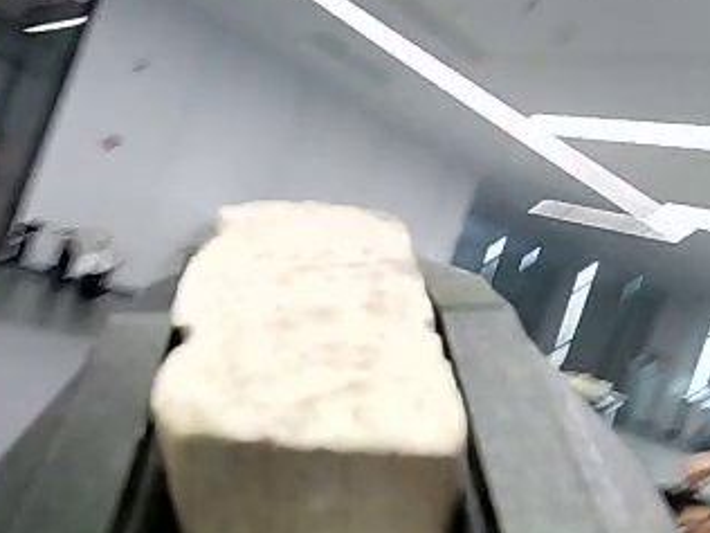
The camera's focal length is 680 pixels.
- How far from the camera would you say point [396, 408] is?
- The depth is 0.060 meters.
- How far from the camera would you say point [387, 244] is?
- The depth is 0.082 meters.
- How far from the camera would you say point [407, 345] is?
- The depth is 0.066 meters.
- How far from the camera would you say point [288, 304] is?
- The depth is 0.069 meters.
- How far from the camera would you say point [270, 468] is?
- The depth is 0.058 meters.
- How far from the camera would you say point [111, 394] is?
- The depth is 0.064 meters.
